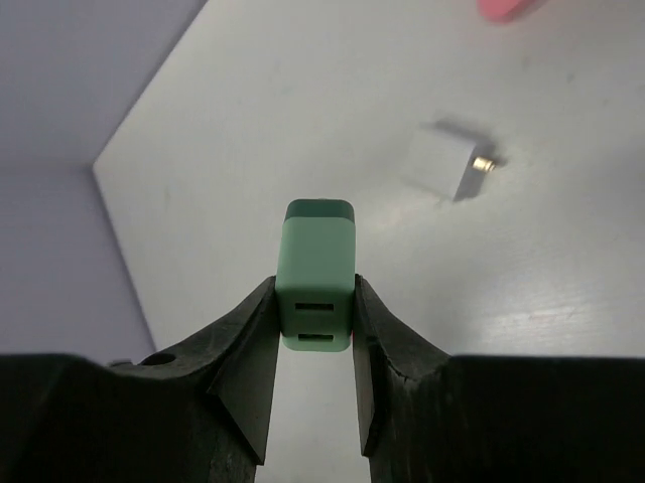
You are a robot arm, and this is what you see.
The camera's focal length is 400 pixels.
Q1. closest to cam between point column 43, row 118 and point column 603, row 351?
A1. Point column 603, row 351.

Q2. Depth of point column 475, row 305 from the viewer?
A2. Approx. 37.1 centimeters.

Q3. From the camera, how far is point column 402, row 76?
A3. Approx. 37.6 centimeters.

Q4. Using depth, how far is point column 173, row 287 from point column 43, row 118?
A4. Approx. 35.7 centimeters.

Q5. Distance of point column 173, row 287 from the lens?
A5. Approx. 72.7 centimeters.

Q6. How much distance separates the camera from point column 72, row 215?
A6. Approx. 80.3 centimeters.

Q7. What distance separates point column 182, row 334 from the camera?
A7. Approx. 73.8 centimeters.

